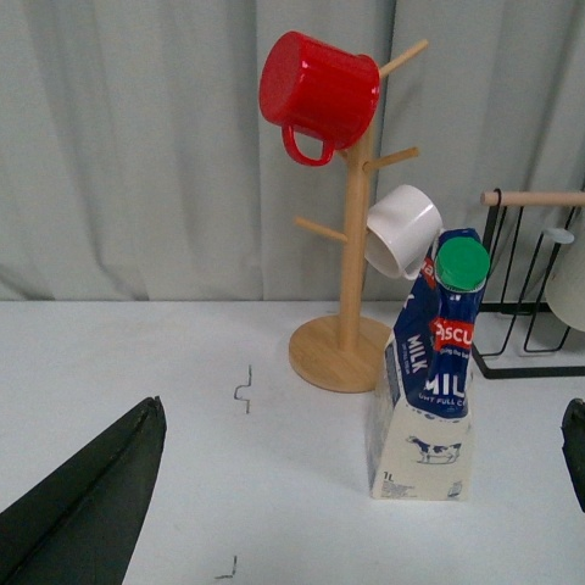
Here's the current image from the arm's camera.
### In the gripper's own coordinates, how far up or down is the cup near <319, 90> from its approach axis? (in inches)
Shift 1 in up.

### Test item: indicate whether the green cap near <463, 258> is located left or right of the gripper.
From what I can see, right.

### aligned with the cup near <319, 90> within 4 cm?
yes

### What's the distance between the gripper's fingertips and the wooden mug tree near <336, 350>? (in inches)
About 16 in.

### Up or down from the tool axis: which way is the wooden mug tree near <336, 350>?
Shift down.

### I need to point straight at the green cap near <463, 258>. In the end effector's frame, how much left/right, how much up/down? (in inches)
Go 3 in right and 2 in down.

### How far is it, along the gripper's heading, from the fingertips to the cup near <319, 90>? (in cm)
About 29 cm.

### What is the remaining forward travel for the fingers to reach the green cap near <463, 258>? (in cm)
Approximately 17 cm.

